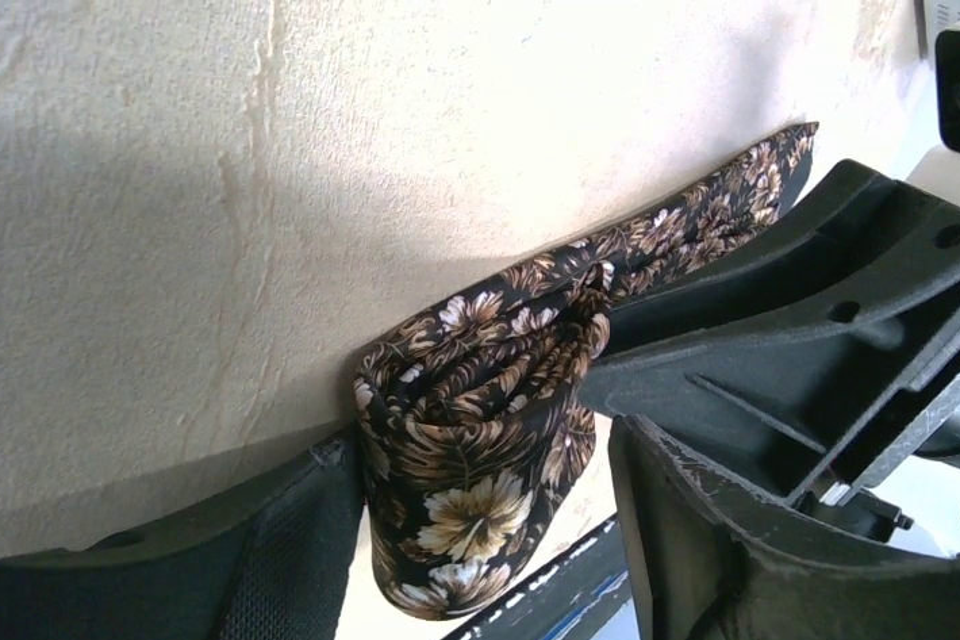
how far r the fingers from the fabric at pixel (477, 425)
About 1.0 inches.
